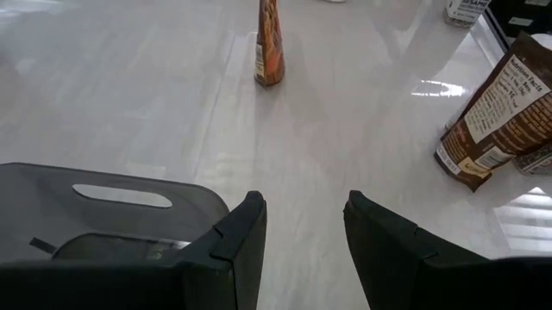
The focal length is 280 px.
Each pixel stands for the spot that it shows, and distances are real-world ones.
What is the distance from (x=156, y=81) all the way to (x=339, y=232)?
244mm

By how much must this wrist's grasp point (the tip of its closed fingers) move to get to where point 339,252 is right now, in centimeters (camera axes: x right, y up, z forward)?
(3.7, -5.4, 10.6)

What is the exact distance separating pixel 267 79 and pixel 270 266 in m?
0.19

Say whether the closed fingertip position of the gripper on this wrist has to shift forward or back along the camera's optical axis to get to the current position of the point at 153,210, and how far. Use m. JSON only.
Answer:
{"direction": "forward", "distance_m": 0.061}

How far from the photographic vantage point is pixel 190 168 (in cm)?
24.6

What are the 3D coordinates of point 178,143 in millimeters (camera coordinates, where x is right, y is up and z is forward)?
(-93, 14, 260)

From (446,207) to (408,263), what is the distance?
0.22 meters

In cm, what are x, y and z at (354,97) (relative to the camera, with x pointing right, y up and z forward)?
(8.7, 6.8, 31.7)

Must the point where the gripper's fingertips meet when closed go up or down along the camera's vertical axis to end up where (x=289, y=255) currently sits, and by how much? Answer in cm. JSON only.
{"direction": "down", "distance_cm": 5.5}

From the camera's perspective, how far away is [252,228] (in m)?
0.07

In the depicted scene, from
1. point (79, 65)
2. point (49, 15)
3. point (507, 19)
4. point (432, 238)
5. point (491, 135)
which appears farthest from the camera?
point (507, 19)

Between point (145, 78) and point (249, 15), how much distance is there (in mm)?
176

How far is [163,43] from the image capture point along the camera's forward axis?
340 mm

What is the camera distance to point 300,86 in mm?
319

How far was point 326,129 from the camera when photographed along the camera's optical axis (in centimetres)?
28.6

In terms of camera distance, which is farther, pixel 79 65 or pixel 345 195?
pixel 79 65

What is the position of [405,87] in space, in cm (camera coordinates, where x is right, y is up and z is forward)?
(15.3, 8.5, 33.4)

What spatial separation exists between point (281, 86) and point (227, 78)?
2.44 inches

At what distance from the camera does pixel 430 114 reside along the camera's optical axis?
12.30 inches

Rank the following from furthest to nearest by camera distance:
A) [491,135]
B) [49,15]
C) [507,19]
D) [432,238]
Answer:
1. [507,19]
2. [49,15]
3. [491,135]
4. [432,238]

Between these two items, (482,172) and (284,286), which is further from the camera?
(482,172)

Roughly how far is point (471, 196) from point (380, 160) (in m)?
0.09

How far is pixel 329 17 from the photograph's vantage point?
40.4 centimetres

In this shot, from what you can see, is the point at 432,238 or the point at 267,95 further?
the point at 267,95

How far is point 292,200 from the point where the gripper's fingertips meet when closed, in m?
0.13

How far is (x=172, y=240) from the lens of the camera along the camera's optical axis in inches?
8.09

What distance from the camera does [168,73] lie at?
31.1 centimetres
